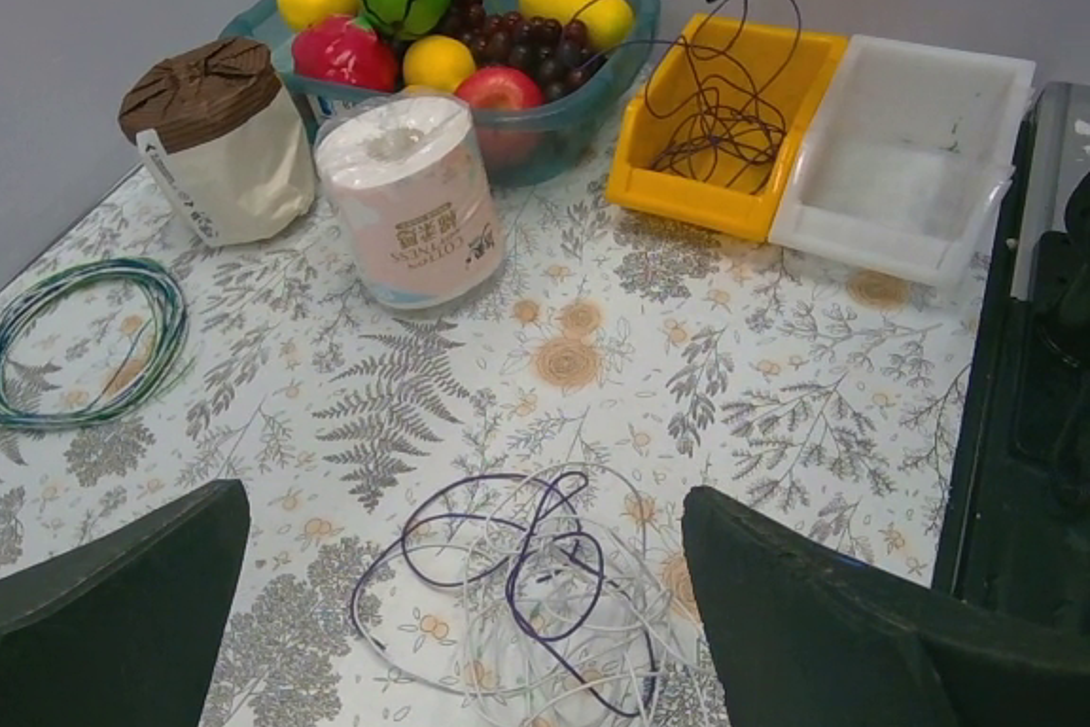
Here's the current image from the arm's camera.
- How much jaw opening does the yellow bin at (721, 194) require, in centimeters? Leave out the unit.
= 12.0
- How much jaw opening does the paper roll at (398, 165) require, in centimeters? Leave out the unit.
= 10.0
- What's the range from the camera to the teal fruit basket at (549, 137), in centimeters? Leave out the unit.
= 56.4
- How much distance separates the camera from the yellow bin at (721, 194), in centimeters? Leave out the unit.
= 51.6
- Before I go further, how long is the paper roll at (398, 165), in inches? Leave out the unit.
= 5.7
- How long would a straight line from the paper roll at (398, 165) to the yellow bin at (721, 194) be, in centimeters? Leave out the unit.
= 22.7
